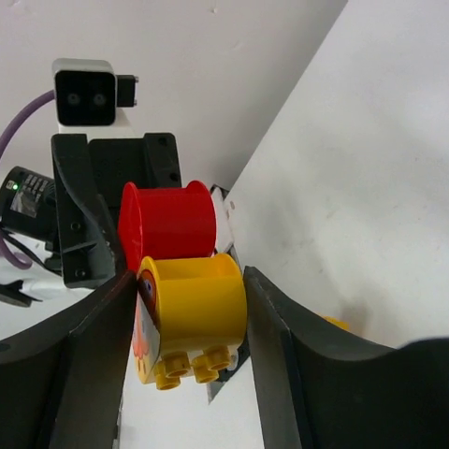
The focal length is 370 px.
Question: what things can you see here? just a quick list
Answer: toy bricks, black gripper fingers, robot arm, purple cable, pale table

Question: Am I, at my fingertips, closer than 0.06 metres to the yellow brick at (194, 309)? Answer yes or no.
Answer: Yes.

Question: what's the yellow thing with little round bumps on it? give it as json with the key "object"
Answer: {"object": "toy building brick"}

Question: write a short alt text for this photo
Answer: a black gripper holds a yellow toy brick above a pale surface, with a red piece and another robot arm behind it.

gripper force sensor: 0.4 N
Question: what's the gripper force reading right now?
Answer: the gripper force sensor reads 0.4 N.

